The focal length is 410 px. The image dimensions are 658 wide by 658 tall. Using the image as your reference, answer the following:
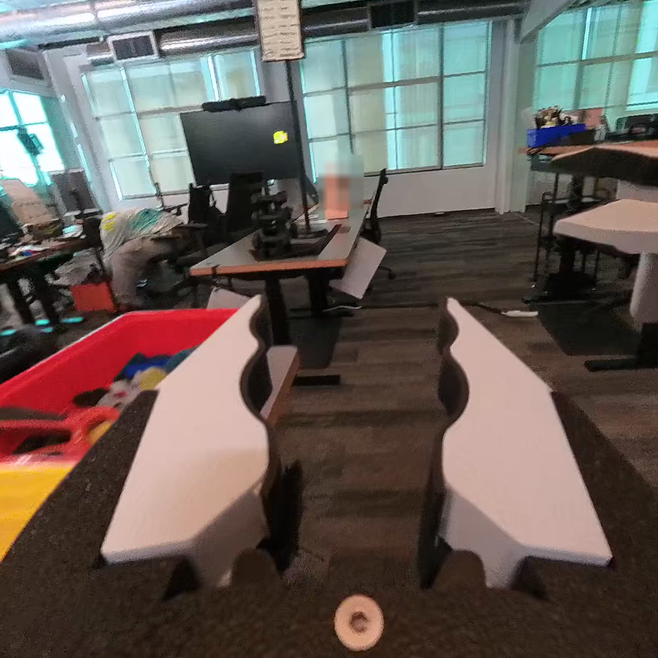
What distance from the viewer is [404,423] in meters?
1.811

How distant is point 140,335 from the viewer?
81.2cm

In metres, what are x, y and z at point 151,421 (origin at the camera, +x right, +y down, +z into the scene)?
(-0.036, 0.019, 0.085)

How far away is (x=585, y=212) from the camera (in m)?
0.173

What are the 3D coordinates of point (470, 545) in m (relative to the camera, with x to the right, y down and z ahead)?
(0.024, 0.037, 0.067)

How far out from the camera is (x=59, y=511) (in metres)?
0.068

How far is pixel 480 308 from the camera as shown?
2.974m

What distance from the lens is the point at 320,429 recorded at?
1.842 m

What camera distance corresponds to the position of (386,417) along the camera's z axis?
73.43 inches

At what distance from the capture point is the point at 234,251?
2.270 meters

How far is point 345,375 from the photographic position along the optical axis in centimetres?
229.2

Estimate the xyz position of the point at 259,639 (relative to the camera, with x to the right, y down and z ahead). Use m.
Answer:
(-0.008, 0.037, 0.048)
